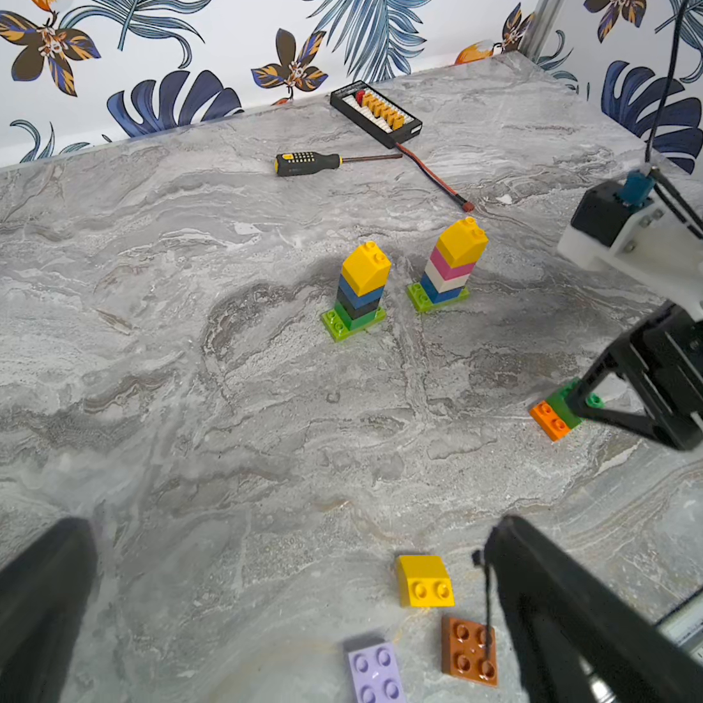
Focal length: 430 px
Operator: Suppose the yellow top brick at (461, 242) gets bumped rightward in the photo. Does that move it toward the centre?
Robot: no
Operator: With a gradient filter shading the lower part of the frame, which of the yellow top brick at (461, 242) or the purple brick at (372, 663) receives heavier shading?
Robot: the purple brick
